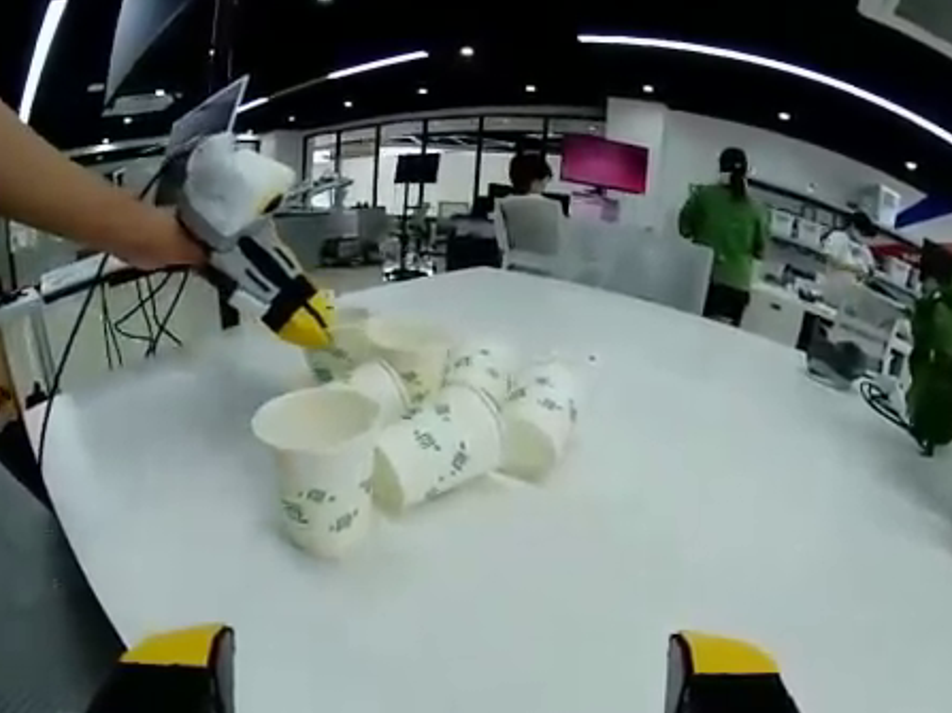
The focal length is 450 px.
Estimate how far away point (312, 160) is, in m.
5.015
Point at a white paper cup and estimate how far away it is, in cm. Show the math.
Pixel: (448, 445)
Opposite edges: (418, 414), (453, 489)
Size in pixels = sqrt((453 - 418)^2 + (489 - 414)^2) = 83 px
Actual size ≈ 5.6 cm
Depth = focal length * actual size / size in pixels = 450 * 5.6 / 83 = 30.4 cm
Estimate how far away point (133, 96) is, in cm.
308.2
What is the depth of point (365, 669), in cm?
19.2
